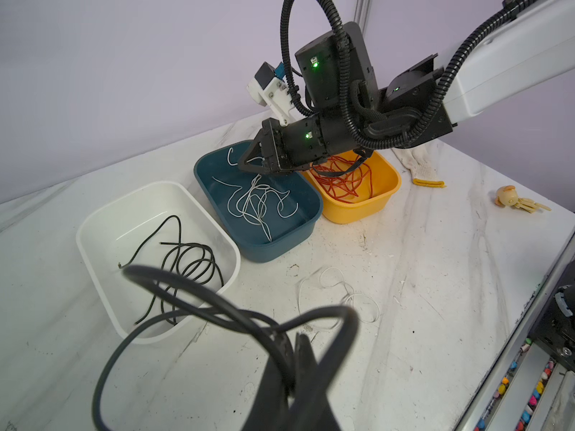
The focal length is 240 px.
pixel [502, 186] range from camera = 49.9 cm.
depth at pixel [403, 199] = 50.7 cm.
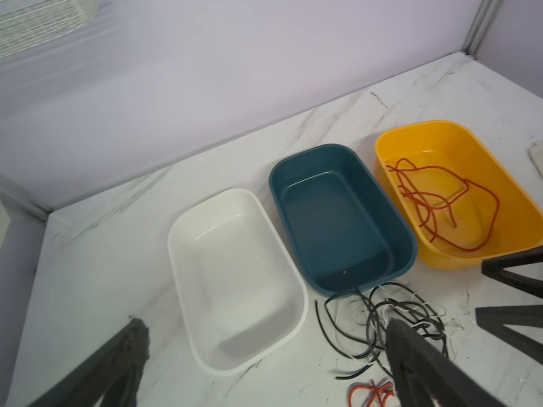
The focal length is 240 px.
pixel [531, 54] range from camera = 55.4 cm.
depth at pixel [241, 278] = 40.2 cm.
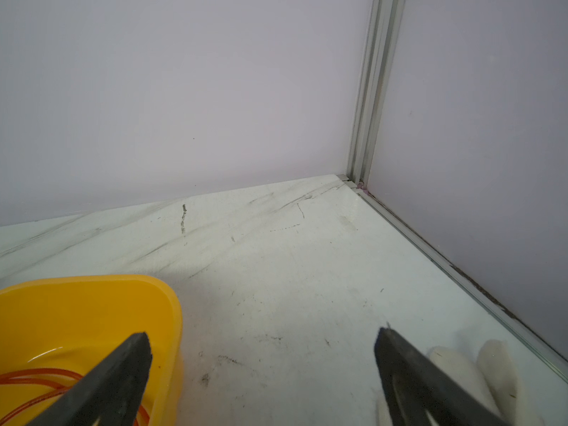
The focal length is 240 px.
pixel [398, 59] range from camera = 37.3 cm.
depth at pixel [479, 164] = 29.8 cm.
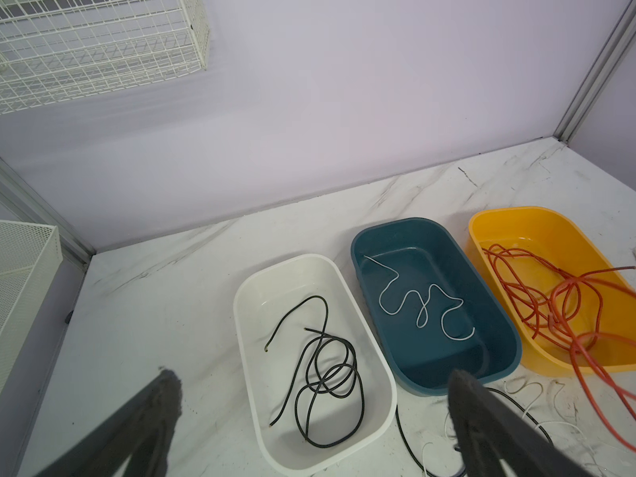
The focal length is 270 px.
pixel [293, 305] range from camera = 44.6 cm.
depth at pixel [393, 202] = 57.9 cm.
